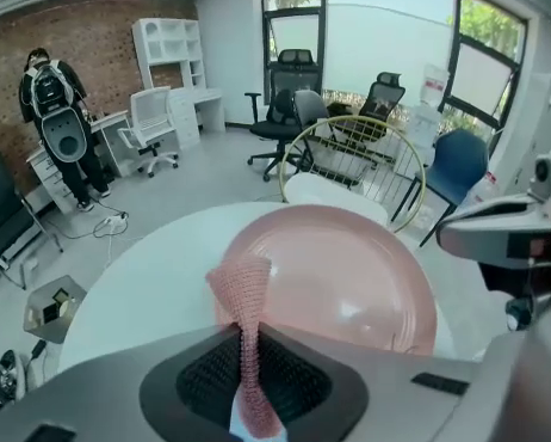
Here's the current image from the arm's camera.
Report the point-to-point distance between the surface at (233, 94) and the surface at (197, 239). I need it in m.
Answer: approx. 3.14 m
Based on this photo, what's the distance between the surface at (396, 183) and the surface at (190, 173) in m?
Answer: approx. 2.26 m
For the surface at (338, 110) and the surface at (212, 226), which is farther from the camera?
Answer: the surface at (338, 110)
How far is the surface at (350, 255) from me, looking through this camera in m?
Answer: approx. 0.25 m
